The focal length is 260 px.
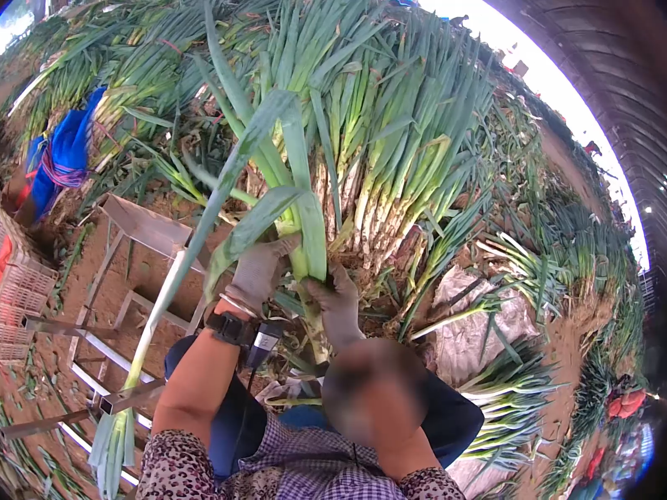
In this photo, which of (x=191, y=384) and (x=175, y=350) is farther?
(x=175, y=350)

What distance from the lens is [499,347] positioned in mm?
1084

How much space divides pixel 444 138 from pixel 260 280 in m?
0.776

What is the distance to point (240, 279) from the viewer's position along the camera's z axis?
0.321m

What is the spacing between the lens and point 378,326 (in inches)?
35.45

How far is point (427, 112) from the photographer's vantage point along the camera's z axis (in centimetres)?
71.0

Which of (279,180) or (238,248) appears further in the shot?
(279,180)

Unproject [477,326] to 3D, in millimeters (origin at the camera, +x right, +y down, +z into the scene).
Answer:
(723, 372, 1090)

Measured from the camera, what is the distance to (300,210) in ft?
1.182

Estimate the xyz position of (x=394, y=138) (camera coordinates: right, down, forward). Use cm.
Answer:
(18.0, -32.1, 67.7)

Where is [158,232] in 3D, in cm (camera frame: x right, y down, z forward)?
(-41.4, -4.4, 50.6)

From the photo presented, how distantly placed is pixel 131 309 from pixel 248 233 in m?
0.694

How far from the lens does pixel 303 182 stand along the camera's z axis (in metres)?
0.349

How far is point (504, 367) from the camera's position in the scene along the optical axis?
3.413ft

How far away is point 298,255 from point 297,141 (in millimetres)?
166

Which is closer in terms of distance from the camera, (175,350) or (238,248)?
(238,248)

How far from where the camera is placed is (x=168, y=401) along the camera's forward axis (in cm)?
22.0

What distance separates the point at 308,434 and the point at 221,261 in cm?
37.7

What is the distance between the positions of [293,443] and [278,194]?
1.345 ft

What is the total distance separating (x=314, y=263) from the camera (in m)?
0.388

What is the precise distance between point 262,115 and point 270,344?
29.8 cm
